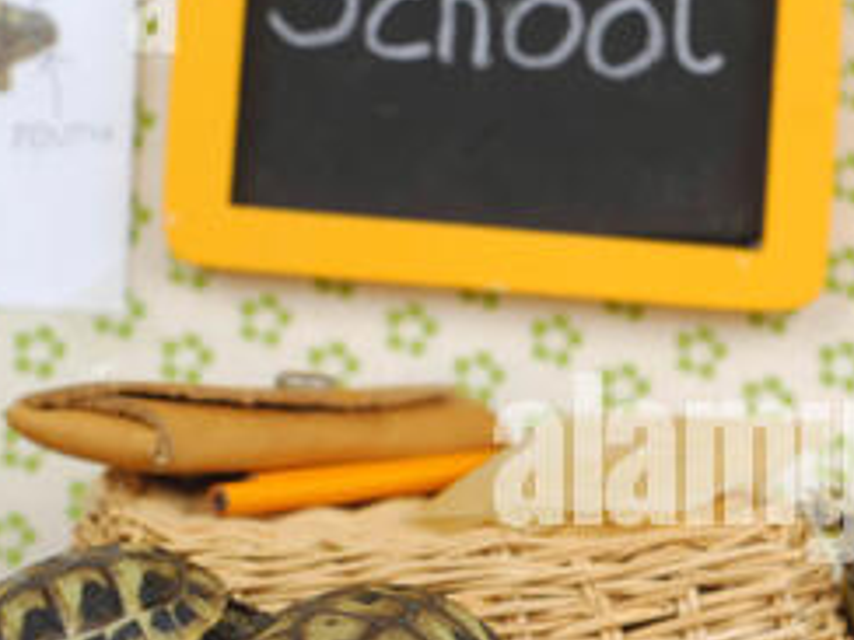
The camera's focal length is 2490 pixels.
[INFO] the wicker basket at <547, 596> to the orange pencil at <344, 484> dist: 2.0 in
